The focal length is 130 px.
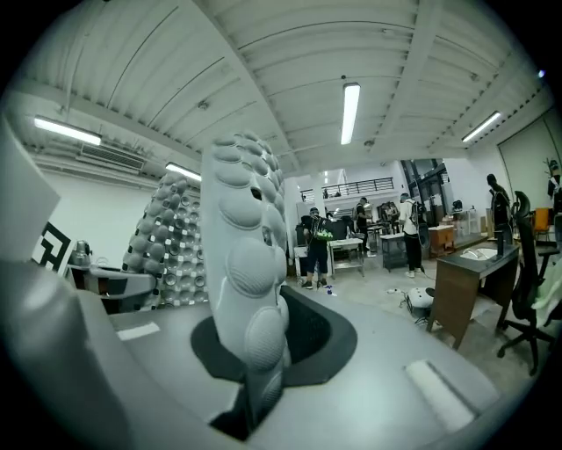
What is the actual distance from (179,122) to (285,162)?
2.404 m

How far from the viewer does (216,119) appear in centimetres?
161.5

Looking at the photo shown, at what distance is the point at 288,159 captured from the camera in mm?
3058

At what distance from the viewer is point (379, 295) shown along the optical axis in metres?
1.607

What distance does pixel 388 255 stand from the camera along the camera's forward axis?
8.123ft

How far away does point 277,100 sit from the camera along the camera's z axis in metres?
1.439

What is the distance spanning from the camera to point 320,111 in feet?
5.388

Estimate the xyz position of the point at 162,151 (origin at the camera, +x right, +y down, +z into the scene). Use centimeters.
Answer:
(-222.1, -132.4, 186.8)

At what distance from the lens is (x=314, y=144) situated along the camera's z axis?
253.3cm

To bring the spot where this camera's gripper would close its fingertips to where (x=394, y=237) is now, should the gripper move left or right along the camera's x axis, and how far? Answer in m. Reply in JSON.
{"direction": "right", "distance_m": 2.493}

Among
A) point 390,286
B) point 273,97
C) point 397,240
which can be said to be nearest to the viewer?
point 273,97

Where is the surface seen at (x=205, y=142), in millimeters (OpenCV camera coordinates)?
(-1377, -1445, 2057)

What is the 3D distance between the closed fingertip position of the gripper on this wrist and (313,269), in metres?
2.571

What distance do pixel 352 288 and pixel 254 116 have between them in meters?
3.271

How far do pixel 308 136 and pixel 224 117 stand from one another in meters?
1.528

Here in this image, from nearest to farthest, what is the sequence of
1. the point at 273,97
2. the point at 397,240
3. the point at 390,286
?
1. the point at 273,97
2. the point at 390,286
3. the point at 397,240

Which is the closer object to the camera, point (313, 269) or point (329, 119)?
point (329, 119)

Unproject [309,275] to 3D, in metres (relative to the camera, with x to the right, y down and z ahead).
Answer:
(0.575, 1.055, 2.457)

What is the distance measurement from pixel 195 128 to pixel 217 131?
1.196 feet

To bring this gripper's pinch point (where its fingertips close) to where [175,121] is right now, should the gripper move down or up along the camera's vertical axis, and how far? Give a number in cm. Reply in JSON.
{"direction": "up", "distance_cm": 154.0}

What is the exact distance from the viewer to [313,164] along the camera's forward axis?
3235mm

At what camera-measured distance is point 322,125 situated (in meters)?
1.955

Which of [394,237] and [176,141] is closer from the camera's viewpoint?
[176,141]

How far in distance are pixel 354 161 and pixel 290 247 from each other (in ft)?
9.070

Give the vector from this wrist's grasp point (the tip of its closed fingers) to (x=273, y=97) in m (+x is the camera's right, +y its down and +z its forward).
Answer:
(-0.077, -1.683, 1.266)

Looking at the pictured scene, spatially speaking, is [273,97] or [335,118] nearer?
[273,97]

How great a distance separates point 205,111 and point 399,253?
460.6 cm
